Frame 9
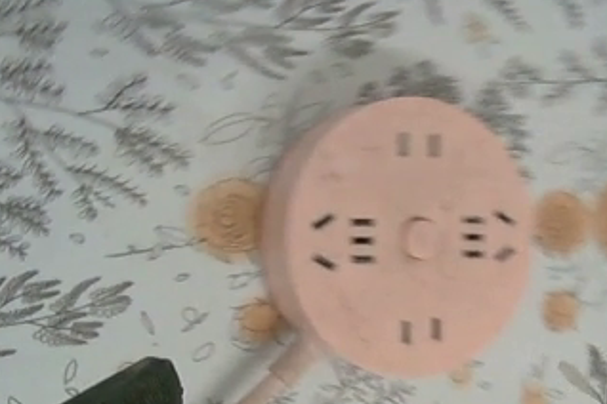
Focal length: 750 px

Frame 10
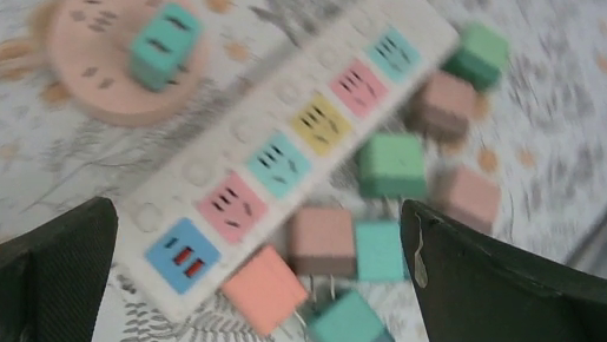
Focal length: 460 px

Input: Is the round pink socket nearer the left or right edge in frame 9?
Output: right
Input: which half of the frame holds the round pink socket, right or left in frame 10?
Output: left
